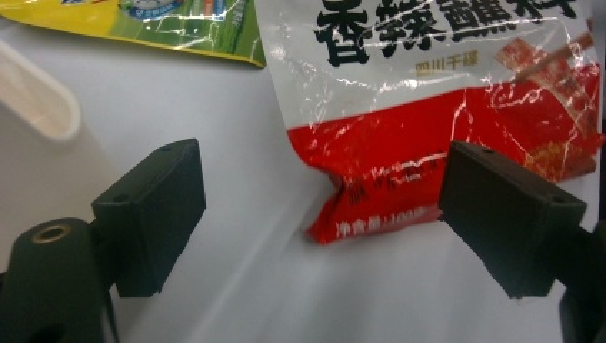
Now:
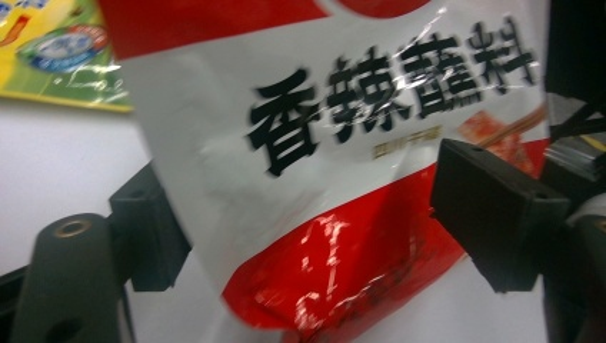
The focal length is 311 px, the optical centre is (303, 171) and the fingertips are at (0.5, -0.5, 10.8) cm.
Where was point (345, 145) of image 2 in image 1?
[390, 59]
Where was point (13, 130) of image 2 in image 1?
[114, 68]
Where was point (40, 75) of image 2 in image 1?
[136, 22]
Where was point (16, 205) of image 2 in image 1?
[117, 121]
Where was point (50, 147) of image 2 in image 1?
[142, 82]
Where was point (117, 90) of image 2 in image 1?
[195, 36]
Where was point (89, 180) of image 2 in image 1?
[172, 108]
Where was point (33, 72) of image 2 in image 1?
[130, 20]
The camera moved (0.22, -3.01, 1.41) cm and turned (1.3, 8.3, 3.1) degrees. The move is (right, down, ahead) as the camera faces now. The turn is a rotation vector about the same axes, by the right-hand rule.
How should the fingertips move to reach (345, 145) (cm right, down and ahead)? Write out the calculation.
Match in image 1: (390, 59)
Lens distortion: small
Corrected for the turn = (390, 59) rotated by (-1.3, -8.3, -3.1) degrees = (337, 67)
Parallax in y = 67 - 145 = -78 px
Pixels from centre = 67 - 171 = -104 px
Depth = (focal length * move down - pixels from centre * move ahead) / parallax = (311 * (-3.01) - (-104) * 1.41) / (-78) = (-936.11 - (-146.64)) / (-78) = -789.47 / (-78) = 10.1 cm
Right of the camera = (x - centre x) * depth / focal length = (345 - 303) * 10.1 / 311 = 1.4 cm
Down from the camera = (y - centre y) * depth / focal length = (145 - 171) * 10.1 / 311 = -0.8 cm
Offset = (right, down, depth) - fingertips = (1.4, -0.8, 10.1) - (0.5, -0.5, 10.8) = (0.9, -0.3, -0.7) cm
If I closed now, would that point be between the fingertips? yes
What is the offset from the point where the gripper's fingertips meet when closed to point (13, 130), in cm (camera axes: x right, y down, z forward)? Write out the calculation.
Match in image 1: (114, 68)
Lens distortion: small
Corrected for the turn = (114, 68) rotated by (-1.3, -8.3, -3.1) degrees = (42, 78)
Parallax in y = 78 - 130 = -52 px
Pixels from centre = 78 - 171 = -93 px
Depth = (focal length * move down - pixels from centre * move ahead) / parallax = (311 * (-3.01) - (-93) * 1.41) / (-52) = (-936.11 - (-131.13)) / (-52) = -804.98 / (-52) = 15.5 cm
Right of the camera ≈ -14.6 cm
Down from the camera ≈ -2.1 cm
Offset = (right, down, depth) - fingertips = (-14.6, -2.1, 15.5) - (0.5, -0.5, 10.8) = (-15.1, -1.6, 4.7) cm
If I closed now, would that point be between the fingertips? no
